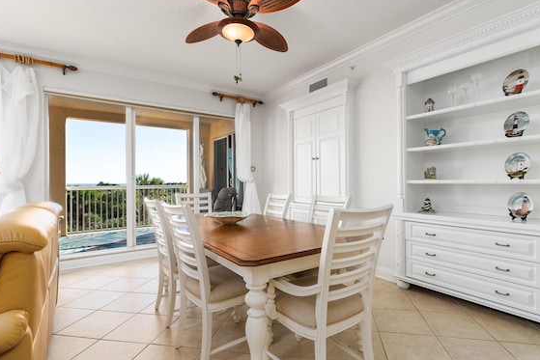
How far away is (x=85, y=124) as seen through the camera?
379 cm

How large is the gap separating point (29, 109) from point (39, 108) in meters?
0.09

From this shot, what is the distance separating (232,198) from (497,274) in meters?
3.59

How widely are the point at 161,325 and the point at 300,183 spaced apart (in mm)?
2538

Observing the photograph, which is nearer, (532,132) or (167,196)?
(532,132)

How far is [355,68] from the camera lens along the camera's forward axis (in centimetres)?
333

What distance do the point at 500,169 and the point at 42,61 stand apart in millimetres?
4850

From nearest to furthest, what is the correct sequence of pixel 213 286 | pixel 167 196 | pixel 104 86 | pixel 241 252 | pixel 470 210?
1. pixel 241 252
2. pixel 213 286
3. pixel 470 210
4. pixel 104 86
5. pixel 167 196

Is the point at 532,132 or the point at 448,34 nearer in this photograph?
the point at 532,132

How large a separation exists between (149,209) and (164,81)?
252cm

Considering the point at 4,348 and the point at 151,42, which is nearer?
the point at 4,348

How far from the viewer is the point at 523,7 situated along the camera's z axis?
1861mm

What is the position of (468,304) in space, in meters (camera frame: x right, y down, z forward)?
(1.68, 1.06, 2.28)

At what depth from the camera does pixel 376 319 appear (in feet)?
6.83

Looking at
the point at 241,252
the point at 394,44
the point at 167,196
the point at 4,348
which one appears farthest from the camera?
the point at 167,196

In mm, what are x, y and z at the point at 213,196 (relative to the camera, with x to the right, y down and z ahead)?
(-995, 293, 4927)

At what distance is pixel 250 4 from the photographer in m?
1.93

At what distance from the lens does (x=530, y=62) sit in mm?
2081

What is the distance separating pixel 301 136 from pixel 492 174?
232 centimetres

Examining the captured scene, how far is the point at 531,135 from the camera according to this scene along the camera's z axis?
1951 mm

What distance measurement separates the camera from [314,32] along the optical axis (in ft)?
9.35

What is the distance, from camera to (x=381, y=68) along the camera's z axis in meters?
3.02

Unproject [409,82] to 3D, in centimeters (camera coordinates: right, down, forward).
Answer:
(135, -94, 264)
